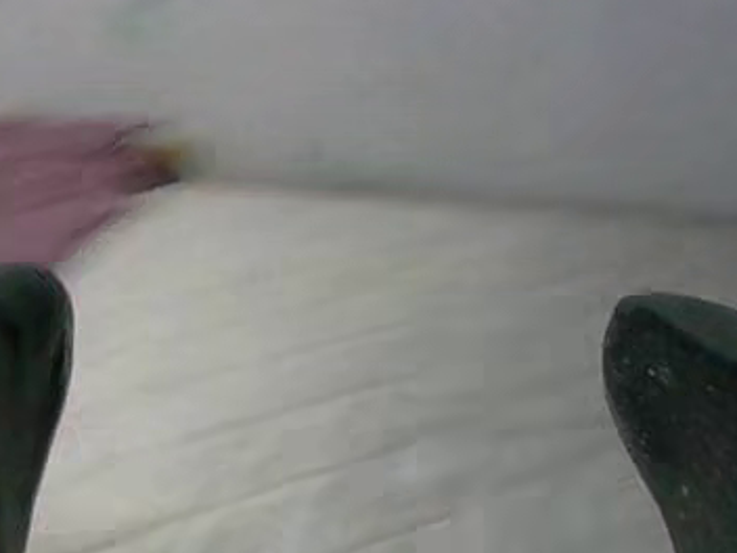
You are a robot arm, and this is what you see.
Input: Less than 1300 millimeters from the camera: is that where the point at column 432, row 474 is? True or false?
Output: true
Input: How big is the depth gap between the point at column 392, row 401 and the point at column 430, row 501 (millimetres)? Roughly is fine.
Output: approx. 126 millimeters
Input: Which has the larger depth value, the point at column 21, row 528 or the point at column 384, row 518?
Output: the point at column 384, row 518
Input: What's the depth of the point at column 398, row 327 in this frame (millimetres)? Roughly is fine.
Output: approx. 981 millimeters
